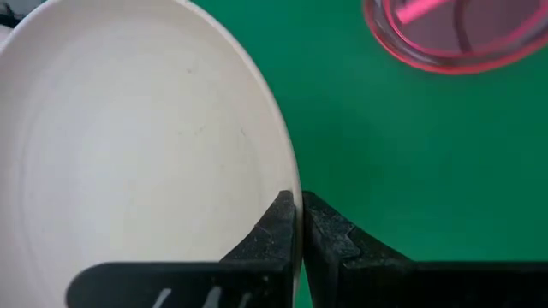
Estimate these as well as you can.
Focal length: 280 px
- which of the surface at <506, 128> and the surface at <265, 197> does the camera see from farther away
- the surface at <506, 128>
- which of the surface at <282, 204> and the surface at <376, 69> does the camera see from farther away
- the surface at <376, 69>
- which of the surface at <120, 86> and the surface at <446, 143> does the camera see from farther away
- the surface at <446, 143>
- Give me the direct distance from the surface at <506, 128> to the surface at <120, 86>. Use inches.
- 10.7 inches
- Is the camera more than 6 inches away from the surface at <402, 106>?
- yes
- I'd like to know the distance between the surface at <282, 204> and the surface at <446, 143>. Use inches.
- 8.1 inches
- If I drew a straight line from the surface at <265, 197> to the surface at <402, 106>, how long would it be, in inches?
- 7.3 inches
